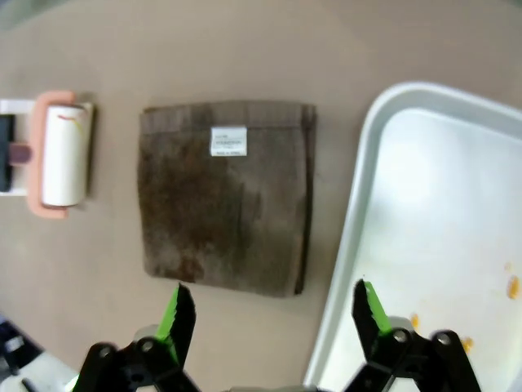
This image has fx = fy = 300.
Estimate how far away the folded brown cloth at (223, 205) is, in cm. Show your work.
True size ~ 16.3 cm
Edges: (220, 287), (228, 101)
Apparent size = sqrt((228 - 220)**2 + (287 - 101)**2) = 186 px
Depth = focal length * true size / apparent size = 300 * 16.3 / 186 = 26.3 cm
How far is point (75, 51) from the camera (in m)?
0.29
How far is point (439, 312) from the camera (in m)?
0.22
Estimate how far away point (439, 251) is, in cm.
21.7
